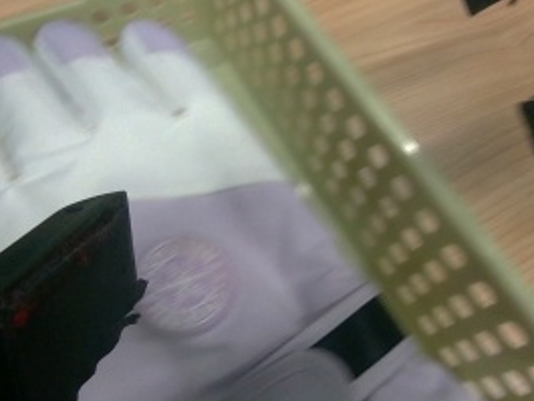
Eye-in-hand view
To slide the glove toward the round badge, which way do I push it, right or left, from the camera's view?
right
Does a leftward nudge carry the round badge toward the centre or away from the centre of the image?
away from the centre
